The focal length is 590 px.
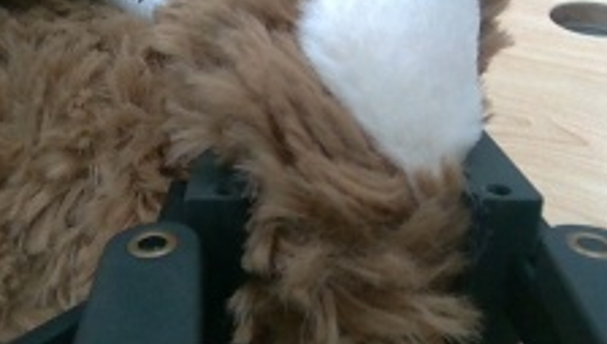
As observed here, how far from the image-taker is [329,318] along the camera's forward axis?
0.249ft

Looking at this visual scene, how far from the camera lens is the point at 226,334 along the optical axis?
0.080 m

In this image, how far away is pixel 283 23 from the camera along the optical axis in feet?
0.266

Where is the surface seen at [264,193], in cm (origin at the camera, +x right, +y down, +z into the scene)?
(-0.5, 0.3, 7.6)

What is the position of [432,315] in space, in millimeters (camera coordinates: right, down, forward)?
(16, 18, 77)

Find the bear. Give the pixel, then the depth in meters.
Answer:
[364,144], 0.077 meters

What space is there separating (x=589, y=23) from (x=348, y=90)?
1.098 feet

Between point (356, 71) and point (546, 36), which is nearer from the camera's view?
point (356, 71)

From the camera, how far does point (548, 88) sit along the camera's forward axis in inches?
11.78

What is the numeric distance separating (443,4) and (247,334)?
0.053m

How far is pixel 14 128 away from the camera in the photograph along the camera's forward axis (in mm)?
102

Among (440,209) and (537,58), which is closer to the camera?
(440,209)

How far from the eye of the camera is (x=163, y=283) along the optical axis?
0.211 feet

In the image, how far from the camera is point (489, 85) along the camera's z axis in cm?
30.3

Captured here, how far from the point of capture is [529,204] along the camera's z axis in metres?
0.076

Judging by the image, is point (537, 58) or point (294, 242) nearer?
point (294, 242)

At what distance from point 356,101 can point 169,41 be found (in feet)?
0.102
